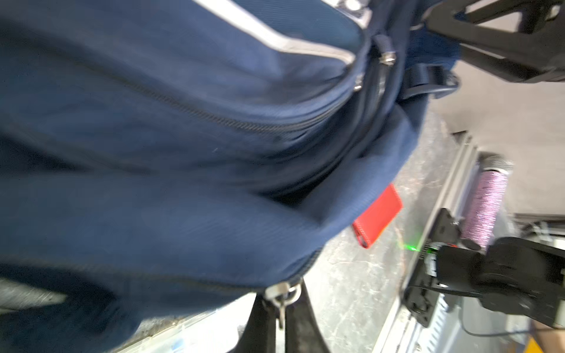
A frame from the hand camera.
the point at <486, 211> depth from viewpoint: 410 millimeters
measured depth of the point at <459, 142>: 468 millimeters
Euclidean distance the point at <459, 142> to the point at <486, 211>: 153 millimeters
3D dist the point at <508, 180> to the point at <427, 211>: 305 millimeters
